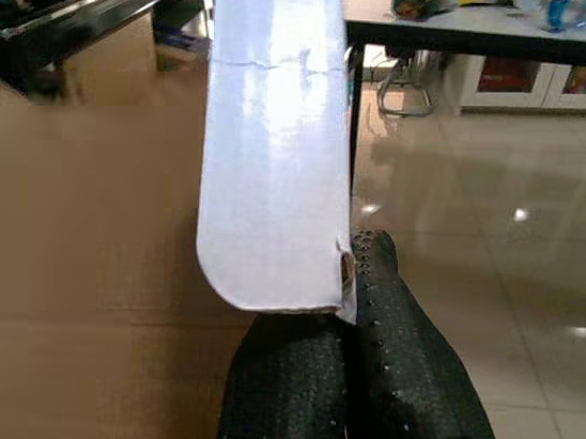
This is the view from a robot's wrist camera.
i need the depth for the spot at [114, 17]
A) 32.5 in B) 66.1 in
A
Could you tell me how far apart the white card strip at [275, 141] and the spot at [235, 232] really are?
0.6 in
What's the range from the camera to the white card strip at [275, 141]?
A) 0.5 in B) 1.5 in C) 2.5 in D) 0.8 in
C
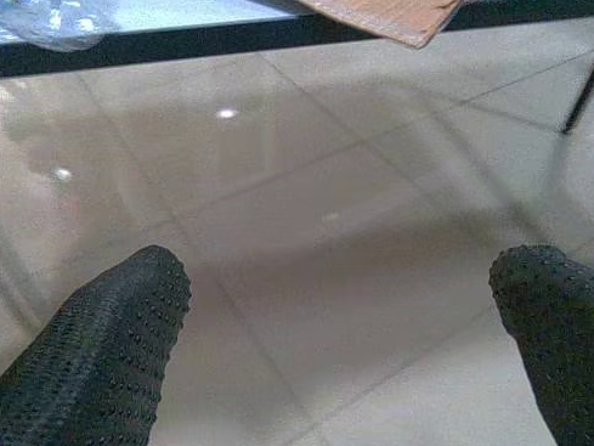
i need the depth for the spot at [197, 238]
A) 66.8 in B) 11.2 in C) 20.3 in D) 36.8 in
D
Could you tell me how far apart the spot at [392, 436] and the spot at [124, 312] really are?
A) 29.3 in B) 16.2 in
A
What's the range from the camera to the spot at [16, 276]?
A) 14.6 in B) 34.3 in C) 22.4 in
B
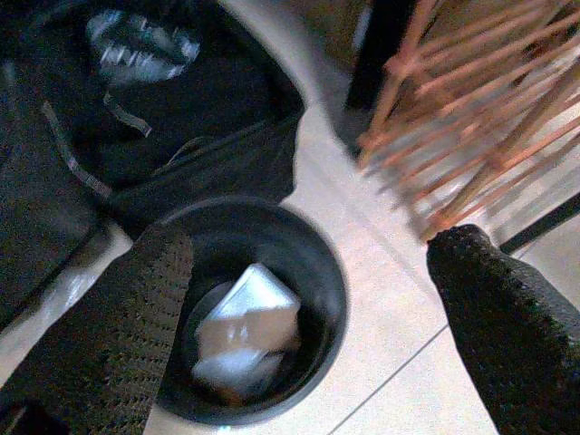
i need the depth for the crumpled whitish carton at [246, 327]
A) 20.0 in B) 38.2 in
A
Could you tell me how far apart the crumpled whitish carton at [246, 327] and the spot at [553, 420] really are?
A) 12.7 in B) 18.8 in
B
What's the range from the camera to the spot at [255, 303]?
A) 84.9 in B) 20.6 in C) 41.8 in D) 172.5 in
B
